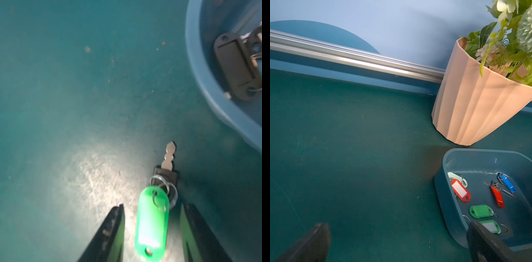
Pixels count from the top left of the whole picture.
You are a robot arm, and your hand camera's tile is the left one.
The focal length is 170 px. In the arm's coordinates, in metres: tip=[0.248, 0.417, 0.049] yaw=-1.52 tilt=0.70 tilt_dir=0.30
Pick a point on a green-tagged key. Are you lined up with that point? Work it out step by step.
Green-tagged key: at (151, 230)
Going straight down, the gripper lands at: (161, 213)
Offset right in the image ≈ -0.006 m
Offset up in the image ≈ -0.009 m
Image right, in the arm's axes = (cos(yaw), sin(yaw)) = (cos(-1.52), sin(-1.52)) = (0.051, -0.999)
Image up, in the arm's axes = (-sin(yaw), cos(yaw)) = (0.999, 0.051)
Move = offset right × image right + offset up × image up = -0.006 × (0.051, -0.999) + (-0.009) × (0.999, 0.051) = (-0.009, 0.006) m
New position = tip + move = (0.248, 0.417) + (-0.009, 0.006) = (0.239, 0.423) m
Length of the move = √((-0.009)² + 0.006²) = 0.011 m
Lined up (within 0.02 m)? 0.011 < 0.02, so yes
